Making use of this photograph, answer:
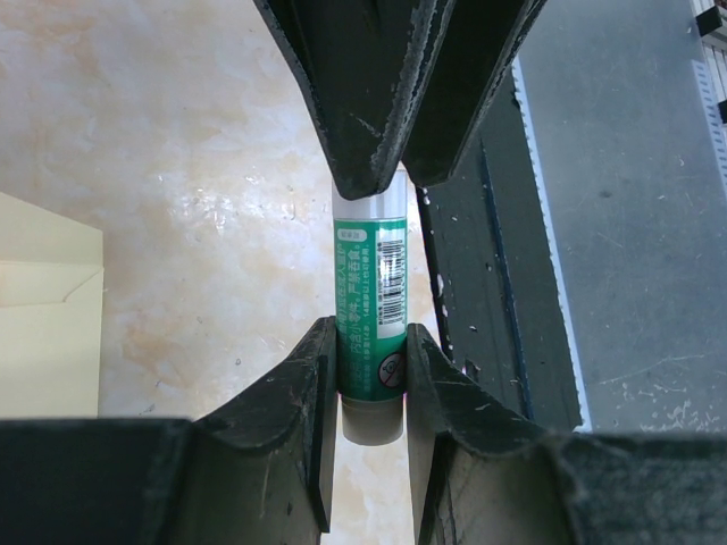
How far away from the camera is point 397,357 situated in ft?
0.425

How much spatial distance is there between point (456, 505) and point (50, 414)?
0.206 metres

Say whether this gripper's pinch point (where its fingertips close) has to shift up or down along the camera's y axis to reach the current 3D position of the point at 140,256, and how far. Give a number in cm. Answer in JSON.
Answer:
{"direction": "up", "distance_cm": 2.7}

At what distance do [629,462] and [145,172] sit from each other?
0.257 m

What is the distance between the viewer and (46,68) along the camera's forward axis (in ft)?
0.761

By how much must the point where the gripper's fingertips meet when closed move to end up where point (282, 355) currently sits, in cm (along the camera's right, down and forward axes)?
(-4.6, 2.5, 11.5)

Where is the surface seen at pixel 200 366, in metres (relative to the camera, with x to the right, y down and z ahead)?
(-0.080, 0.046, 0.241)

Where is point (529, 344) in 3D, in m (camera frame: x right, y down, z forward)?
(0.122, 0.053, 0.356)

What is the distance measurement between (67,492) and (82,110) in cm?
25.4

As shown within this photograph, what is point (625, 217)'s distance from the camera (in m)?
0.457

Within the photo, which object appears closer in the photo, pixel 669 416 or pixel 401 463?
pixel 401 463

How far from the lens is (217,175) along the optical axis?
26.6 centimetres

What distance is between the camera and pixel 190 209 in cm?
25.4

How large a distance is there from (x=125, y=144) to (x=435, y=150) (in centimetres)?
18.1

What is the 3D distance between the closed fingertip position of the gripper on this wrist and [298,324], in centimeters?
12.9

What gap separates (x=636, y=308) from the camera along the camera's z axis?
437mm

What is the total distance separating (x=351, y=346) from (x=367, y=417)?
0.76 inches

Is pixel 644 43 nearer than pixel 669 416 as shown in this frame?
No

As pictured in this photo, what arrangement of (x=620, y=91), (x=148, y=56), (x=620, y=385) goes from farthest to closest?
(x=620, y=91) > (x=620, y=385) > (x=148, y=56)

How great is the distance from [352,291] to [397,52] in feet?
0.189

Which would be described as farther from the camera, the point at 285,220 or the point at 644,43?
the point at 644,43

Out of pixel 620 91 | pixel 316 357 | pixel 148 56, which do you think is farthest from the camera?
pixel 620 91

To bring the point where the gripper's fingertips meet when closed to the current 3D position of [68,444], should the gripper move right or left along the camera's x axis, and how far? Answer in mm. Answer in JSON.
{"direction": "left", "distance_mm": 22}

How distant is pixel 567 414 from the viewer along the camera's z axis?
0.361 meters

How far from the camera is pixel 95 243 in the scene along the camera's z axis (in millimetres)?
225

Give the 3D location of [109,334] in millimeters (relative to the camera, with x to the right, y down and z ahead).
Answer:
(-115, 28, 224)

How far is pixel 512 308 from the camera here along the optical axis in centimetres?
35.5
